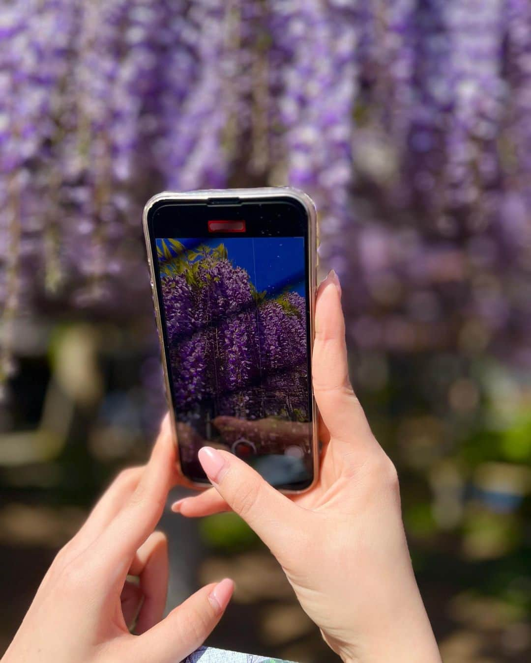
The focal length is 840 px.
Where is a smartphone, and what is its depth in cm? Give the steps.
Location: (239, 325)
Edges: (220, 190), (276, 487)
Size in the image = sqrt((276 - 220)**2 + (487 - 190)**2) = 302 px
Physical size ~ 14.4 cm
Distance from the camera = focal length * physical size / size in the image = 840 * 14.4 / 302 = 40.1 cm
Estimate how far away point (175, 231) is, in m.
0.39
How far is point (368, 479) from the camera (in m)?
0.37
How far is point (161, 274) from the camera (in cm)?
40.1
